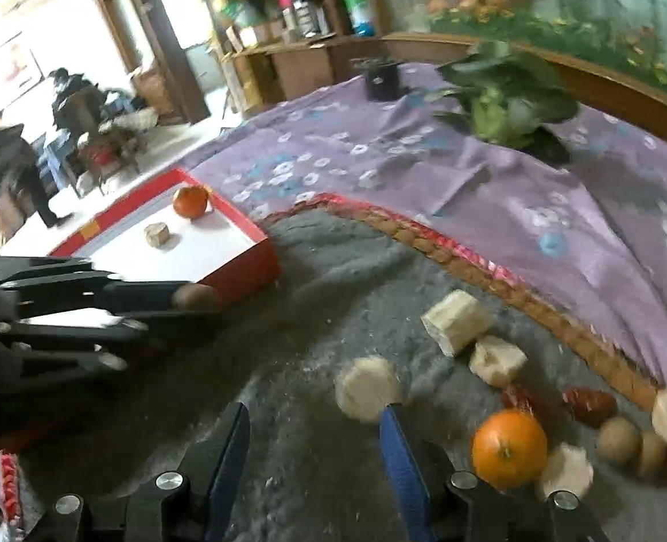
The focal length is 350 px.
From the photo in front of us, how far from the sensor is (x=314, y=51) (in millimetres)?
1396

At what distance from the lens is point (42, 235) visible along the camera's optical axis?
2.53m

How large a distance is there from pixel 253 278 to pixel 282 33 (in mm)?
1977

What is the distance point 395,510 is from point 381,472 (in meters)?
0.02

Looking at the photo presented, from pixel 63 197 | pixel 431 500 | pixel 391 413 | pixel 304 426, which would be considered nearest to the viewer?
pixel 431 500

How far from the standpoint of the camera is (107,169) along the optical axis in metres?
3.00

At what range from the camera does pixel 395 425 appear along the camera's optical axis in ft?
0.32

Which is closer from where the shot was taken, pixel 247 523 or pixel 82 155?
pixel 247 523

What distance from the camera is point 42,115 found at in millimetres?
2980

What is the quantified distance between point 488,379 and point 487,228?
134 millimetres

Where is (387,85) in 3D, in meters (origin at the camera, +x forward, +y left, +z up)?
(0.486, -0.086, 0.286)

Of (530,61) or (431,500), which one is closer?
(431,500)

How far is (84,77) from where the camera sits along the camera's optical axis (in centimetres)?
209.5

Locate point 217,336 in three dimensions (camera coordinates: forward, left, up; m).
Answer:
(0.217, 0.074, -0.041)

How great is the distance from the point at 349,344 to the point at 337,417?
4.4 centimetres

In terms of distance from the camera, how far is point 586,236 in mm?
211

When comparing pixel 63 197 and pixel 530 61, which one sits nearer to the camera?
pixel 530 61

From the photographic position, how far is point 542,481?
11.0 cm

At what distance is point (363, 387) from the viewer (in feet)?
0.52

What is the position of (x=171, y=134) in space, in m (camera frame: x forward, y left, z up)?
(3.407, 1.728, 1.562)

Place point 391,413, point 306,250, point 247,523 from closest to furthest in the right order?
point 391,413 < point 247,523 < point 306,250

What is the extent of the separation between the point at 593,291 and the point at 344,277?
169 millimetres

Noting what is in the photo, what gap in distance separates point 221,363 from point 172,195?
28.0 cm
